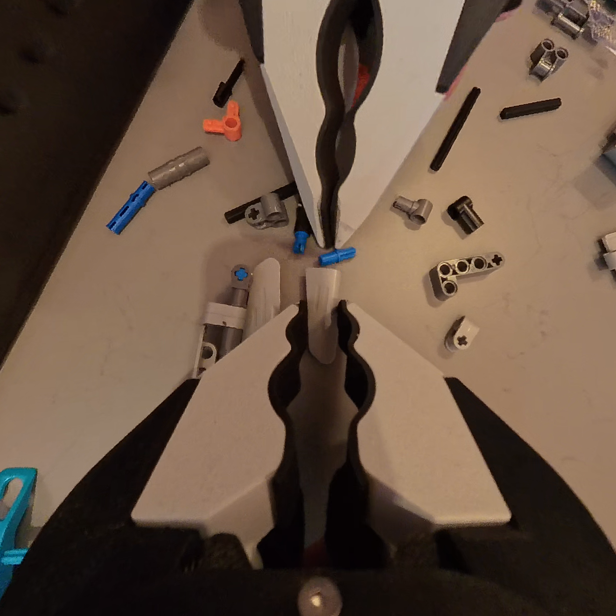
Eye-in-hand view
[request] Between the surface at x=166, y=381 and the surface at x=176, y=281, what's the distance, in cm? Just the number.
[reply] 4.0
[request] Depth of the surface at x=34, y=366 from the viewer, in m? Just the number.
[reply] 0.143
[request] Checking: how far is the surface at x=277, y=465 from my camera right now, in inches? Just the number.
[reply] 2.7
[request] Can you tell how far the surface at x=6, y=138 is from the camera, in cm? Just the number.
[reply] 14.0
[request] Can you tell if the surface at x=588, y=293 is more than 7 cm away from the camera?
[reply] Yep
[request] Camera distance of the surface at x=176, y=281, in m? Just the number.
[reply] 0.155
